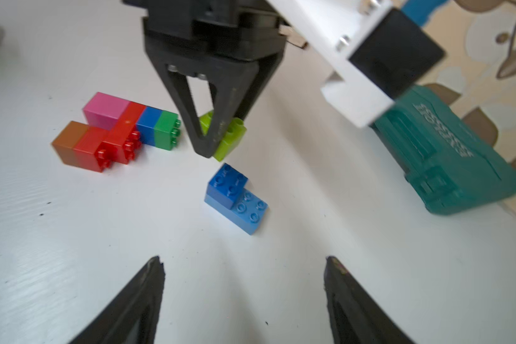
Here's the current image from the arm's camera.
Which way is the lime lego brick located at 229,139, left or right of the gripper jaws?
In the photo, the lime lego brick located at 229,139 is found to the left of the gripper.
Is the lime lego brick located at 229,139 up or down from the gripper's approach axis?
For pointing at the lime lego brick located at 229,139, the required vertical shift in the end effector's frame is up.
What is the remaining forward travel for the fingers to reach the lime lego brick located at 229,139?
In the pointing direction, the distance still to close between the jaws and the lime lego brick located at 229,139 is 9.3 cm.
